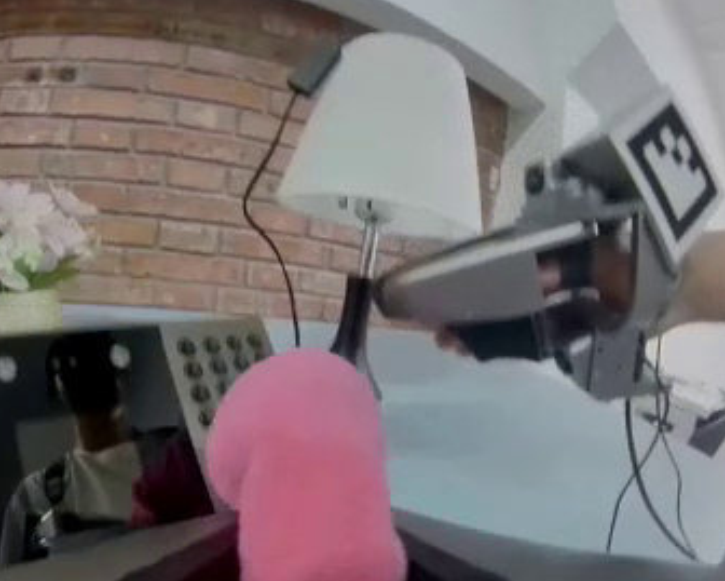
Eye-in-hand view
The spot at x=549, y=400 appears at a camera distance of 512mm.
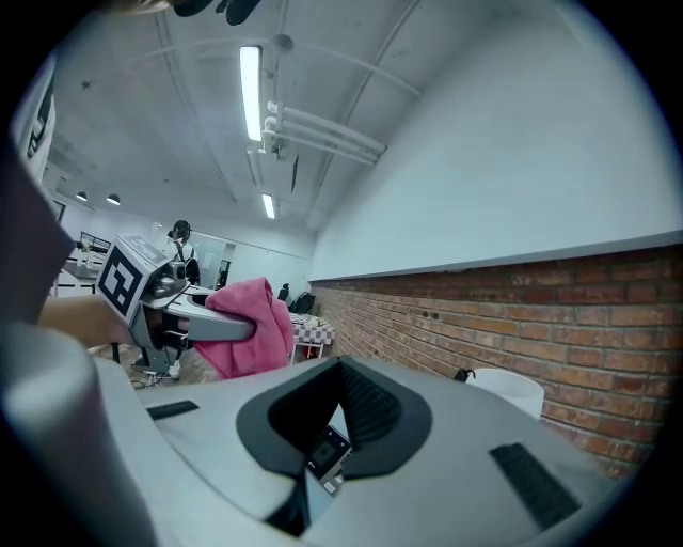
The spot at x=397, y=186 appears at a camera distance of 1068mm.
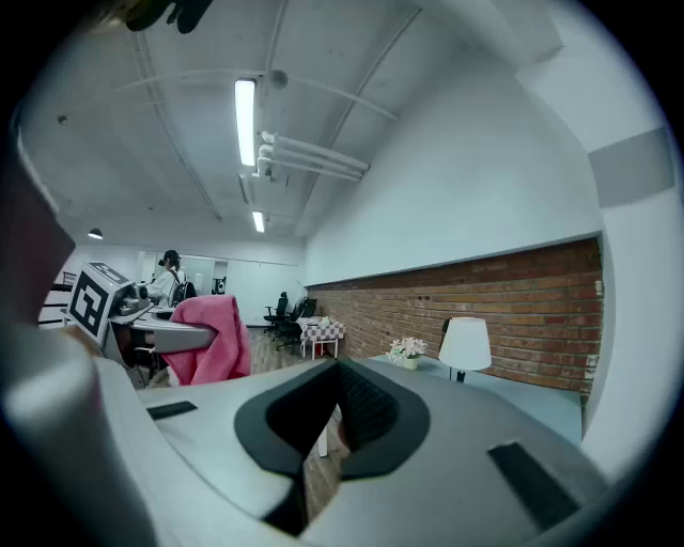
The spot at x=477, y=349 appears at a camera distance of 433mm.
